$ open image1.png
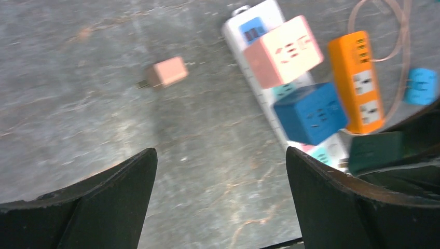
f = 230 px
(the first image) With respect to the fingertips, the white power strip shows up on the right side of the frame.
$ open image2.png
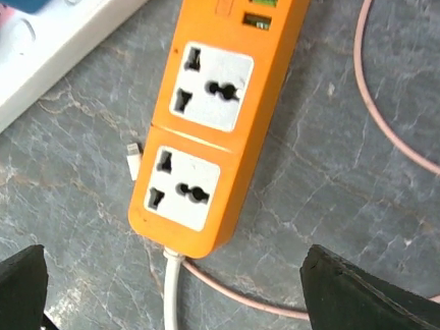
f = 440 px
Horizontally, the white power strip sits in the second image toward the left.
